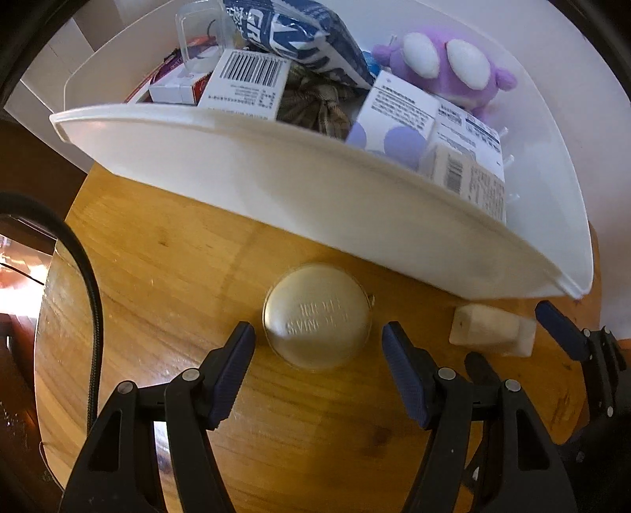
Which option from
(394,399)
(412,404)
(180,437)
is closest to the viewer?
(180,437)

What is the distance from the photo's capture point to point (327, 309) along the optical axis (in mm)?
111

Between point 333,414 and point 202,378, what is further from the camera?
point 333,414

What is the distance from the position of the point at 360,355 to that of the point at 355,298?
31mm

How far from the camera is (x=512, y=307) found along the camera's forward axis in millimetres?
109

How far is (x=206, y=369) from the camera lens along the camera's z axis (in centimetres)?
7.8

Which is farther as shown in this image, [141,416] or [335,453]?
[335,453]

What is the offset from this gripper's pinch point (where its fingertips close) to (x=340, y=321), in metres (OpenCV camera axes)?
(0.012, -0.008, -0.021)

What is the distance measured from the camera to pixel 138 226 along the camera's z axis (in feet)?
0.508

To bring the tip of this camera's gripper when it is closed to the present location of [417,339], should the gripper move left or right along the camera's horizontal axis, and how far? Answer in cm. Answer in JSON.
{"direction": "right", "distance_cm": 5.4}

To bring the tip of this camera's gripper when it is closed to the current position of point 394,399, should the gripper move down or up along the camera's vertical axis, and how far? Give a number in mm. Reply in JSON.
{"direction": "down", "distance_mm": 35}

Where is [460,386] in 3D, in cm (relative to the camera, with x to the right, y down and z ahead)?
(5.0, 4.2, 6.5)

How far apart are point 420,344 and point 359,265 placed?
5.5cm

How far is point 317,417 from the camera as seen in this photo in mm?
106

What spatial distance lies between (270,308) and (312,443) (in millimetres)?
75

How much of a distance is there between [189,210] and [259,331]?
4.00 inches

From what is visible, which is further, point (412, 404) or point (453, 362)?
point (453, 362)

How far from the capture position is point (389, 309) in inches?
4.82

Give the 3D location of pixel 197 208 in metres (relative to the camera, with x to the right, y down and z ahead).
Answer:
(-0.084, -0.039, 0.157)

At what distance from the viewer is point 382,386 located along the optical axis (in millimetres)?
109

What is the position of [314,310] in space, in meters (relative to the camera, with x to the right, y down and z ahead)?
(0.000, 0.022, 0.111)

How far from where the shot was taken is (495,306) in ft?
0.366

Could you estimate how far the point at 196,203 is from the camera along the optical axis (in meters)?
0.158

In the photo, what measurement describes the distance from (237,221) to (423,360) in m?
0.132

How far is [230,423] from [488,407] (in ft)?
0.410

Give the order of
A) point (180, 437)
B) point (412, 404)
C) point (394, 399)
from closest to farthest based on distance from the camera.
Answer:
point (180, 437), point (412, 404), point (394, 399)

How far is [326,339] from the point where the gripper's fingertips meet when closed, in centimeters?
2.2
